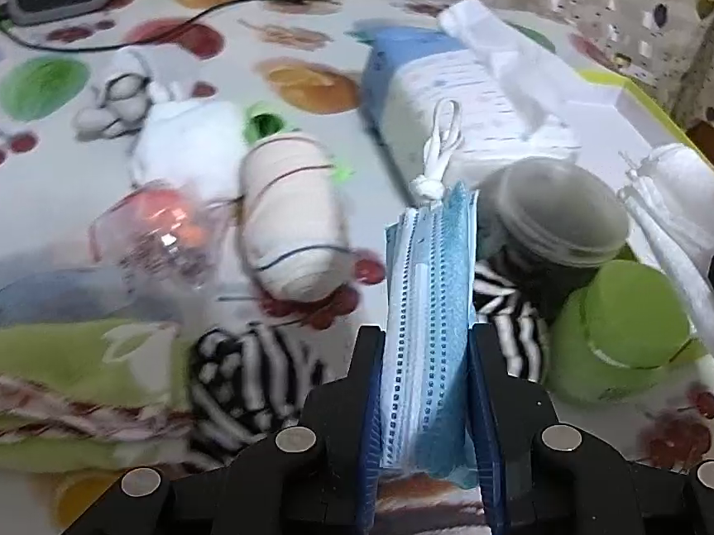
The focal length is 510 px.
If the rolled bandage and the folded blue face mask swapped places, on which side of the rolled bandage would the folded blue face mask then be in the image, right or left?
Left.
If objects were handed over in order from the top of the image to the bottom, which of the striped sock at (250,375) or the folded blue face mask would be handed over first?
The folded blue face mask.
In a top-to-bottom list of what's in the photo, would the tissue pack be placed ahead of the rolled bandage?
Yes.
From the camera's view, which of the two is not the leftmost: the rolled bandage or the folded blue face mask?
The folded blue face mask.
